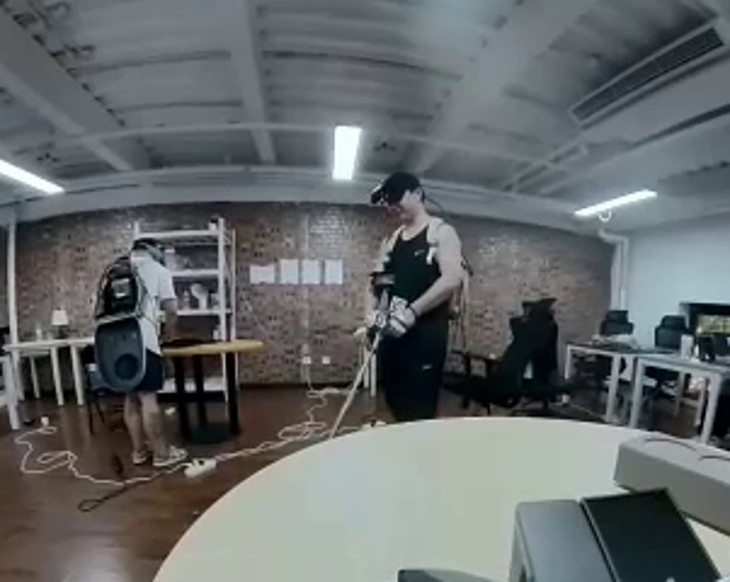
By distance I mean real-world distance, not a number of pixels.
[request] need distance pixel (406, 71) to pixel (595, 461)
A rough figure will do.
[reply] roughly 319 centimetres
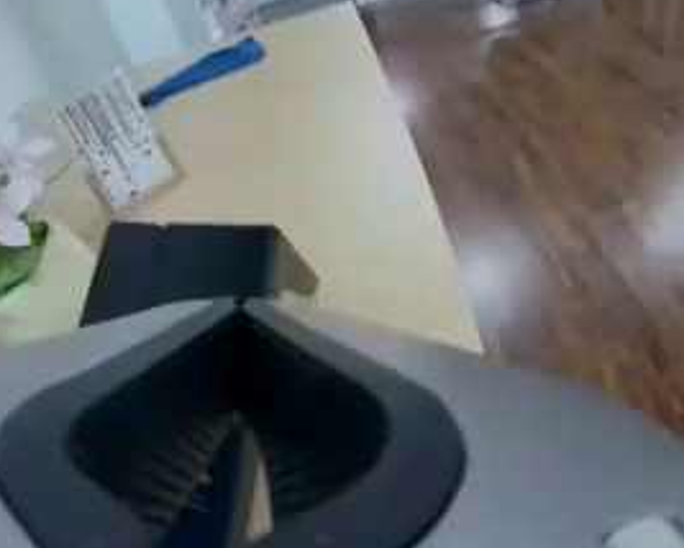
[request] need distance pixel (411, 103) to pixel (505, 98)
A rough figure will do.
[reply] roughly 43 centimetres
